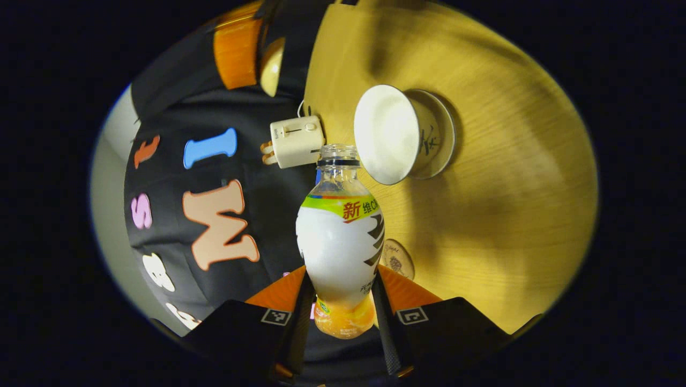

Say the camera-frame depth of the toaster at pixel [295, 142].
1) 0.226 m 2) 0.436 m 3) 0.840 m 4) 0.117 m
2)
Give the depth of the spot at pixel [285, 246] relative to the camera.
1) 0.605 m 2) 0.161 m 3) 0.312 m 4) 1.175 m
1)
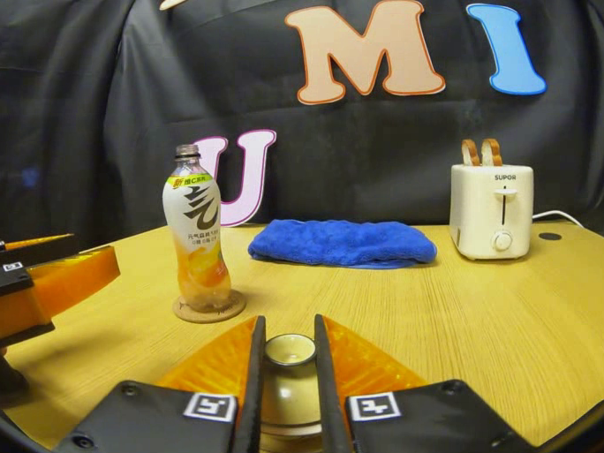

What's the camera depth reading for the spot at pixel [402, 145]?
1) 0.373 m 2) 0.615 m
2)
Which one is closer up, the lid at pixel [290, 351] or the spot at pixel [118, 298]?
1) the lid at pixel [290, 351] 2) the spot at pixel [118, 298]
1)
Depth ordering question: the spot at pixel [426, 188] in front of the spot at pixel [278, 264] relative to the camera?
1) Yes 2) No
2)
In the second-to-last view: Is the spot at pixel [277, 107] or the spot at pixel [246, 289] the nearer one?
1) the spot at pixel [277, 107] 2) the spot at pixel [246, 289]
2)
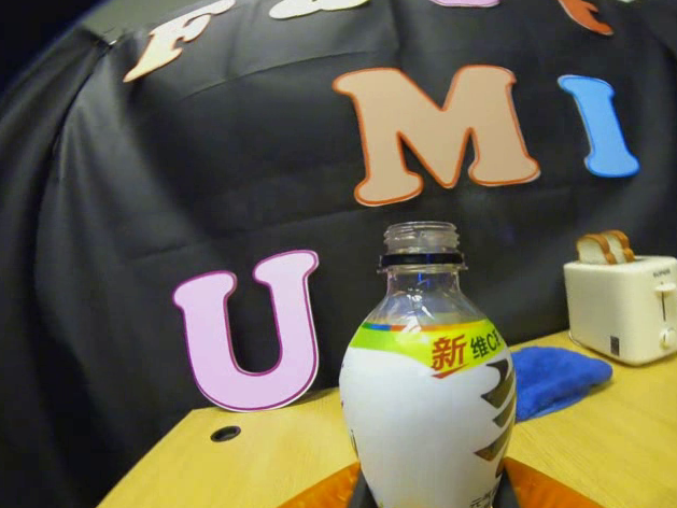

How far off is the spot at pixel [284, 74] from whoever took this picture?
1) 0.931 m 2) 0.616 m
2)
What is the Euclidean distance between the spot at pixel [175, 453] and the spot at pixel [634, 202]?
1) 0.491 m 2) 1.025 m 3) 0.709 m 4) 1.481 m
2)
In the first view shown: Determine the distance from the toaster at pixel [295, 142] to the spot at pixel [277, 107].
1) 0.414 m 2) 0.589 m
1)
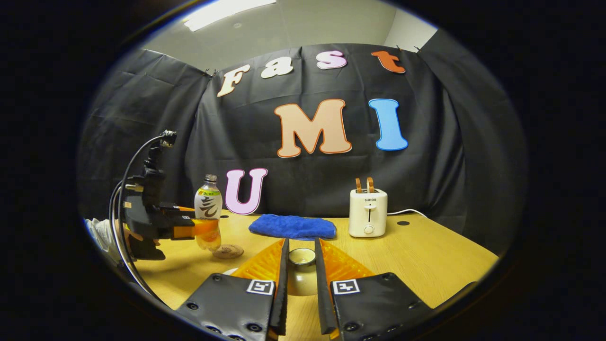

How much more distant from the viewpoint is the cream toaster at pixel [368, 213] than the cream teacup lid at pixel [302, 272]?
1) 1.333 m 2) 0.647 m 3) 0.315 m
3)
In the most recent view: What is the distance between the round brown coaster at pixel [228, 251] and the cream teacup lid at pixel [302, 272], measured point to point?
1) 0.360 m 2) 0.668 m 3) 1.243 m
1)
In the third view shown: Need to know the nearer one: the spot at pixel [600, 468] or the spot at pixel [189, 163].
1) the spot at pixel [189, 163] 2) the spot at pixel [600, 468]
2)
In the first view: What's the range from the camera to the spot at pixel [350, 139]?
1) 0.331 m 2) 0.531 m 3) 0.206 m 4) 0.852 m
1)
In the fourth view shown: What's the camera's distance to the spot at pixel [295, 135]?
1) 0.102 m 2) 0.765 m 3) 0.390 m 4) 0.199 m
2)
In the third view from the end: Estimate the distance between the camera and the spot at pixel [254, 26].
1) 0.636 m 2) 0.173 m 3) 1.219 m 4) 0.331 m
1)
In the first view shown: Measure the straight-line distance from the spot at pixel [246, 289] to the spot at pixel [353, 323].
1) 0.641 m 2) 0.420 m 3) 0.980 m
1)
